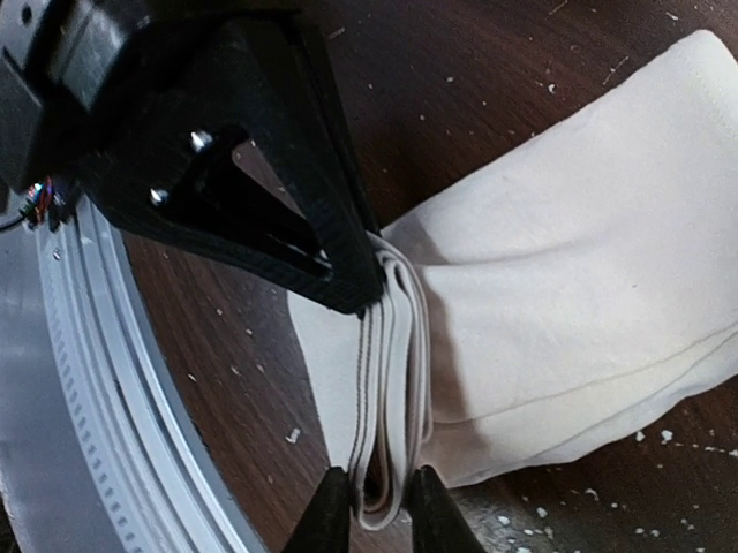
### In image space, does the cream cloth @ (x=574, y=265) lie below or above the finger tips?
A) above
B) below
A

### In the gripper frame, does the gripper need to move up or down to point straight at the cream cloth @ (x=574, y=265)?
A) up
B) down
A

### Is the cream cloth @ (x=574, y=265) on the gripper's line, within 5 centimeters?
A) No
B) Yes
A

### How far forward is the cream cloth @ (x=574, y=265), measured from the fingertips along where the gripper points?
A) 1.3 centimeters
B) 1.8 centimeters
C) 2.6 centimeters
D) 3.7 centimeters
D

